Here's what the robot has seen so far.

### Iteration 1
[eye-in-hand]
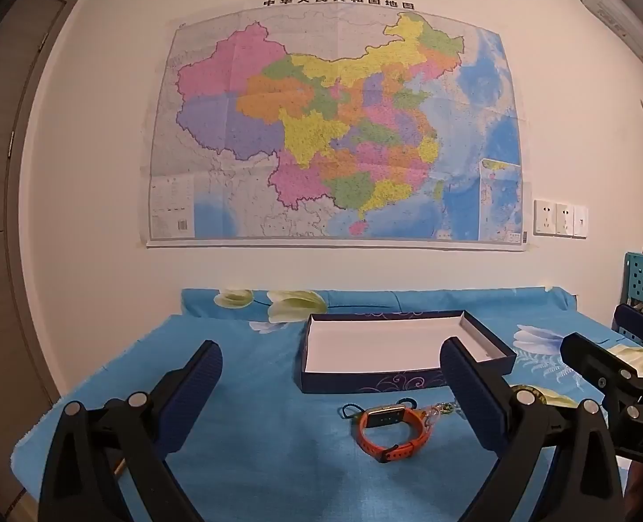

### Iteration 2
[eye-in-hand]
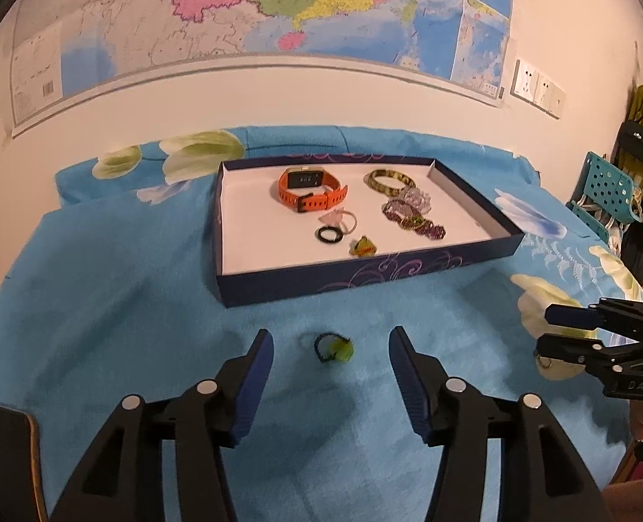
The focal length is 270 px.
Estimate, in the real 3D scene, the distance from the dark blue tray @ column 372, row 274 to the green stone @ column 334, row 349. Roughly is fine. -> 65 mm
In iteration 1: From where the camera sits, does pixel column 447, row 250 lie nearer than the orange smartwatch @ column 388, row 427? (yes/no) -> no
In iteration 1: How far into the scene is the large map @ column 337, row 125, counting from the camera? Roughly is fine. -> 510 mm
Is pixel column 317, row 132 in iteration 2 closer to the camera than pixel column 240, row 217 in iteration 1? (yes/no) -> yes
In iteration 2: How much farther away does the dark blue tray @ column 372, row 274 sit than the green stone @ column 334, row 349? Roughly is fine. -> 39 mm
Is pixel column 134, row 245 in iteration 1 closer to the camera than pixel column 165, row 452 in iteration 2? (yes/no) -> no
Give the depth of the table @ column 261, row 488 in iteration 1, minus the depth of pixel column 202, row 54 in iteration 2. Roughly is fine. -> -97 mm
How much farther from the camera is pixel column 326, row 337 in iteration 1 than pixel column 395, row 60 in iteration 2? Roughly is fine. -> 124 mm
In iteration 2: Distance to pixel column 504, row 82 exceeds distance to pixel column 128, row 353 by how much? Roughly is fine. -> 233 mm
